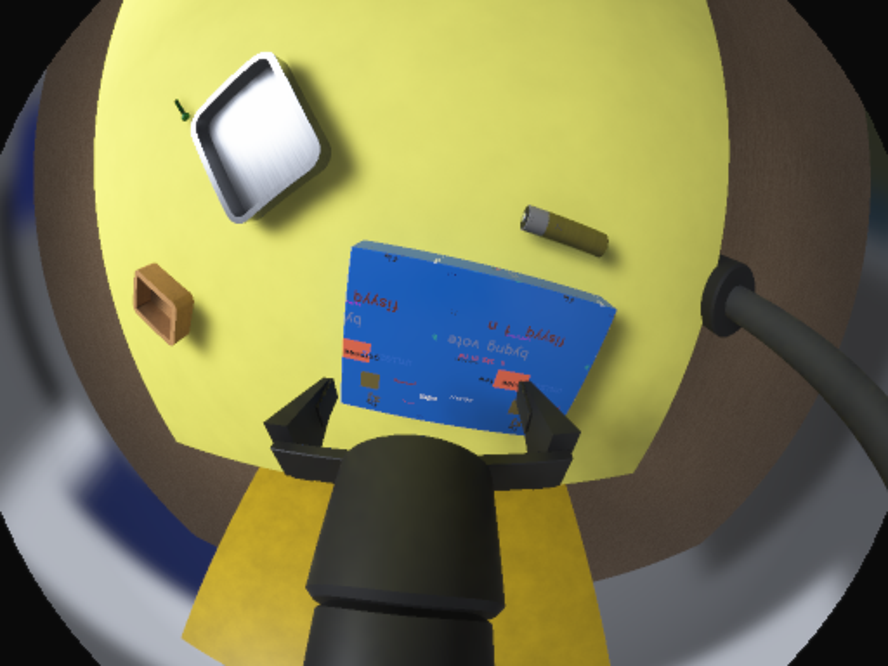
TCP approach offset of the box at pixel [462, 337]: 0.068 m
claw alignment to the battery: Right: 0.099 m / up: 0.080 m
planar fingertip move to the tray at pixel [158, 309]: Left: 0.353 m / up: 0.015 m
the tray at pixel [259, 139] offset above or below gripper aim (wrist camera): Up: 0.168 m
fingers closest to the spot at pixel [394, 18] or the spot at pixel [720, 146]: The spot at pixel [394, 18]
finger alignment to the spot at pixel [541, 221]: Right: 0.081 m / up: 0.086 m
